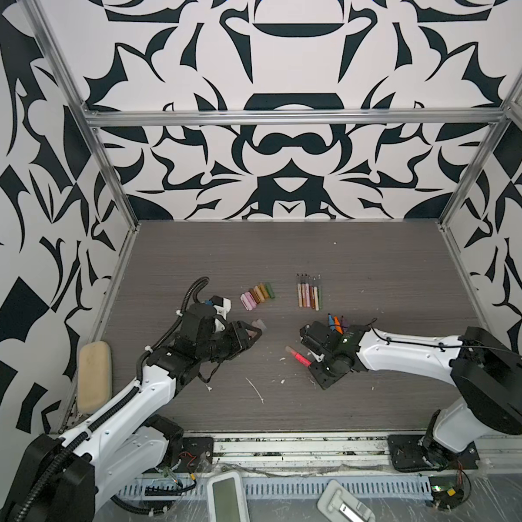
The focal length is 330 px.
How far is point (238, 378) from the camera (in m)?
0.87
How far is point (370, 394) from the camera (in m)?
0.85
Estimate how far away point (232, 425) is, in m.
0.80
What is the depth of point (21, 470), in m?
0.41
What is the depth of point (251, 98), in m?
0.92
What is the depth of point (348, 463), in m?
0.74
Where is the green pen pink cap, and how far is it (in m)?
(320, 293), 1.024 m
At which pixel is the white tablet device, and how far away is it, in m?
(226, 497), 0.668 m
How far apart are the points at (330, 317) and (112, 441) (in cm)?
64.5
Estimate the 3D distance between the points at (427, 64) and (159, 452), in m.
1.09
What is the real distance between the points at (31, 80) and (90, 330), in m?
0.68
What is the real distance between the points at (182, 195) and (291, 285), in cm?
51.4
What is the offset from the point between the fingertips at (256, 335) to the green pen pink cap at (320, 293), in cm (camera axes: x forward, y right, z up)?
20.2, 18.8, 7.9
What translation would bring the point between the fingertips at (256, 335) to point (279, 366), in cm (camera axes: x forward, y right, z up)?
6.8, 5.7, -10.2
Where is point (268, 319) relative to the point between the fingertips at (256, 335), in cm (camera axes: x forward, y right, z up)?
15.0, 2.6, 1.0
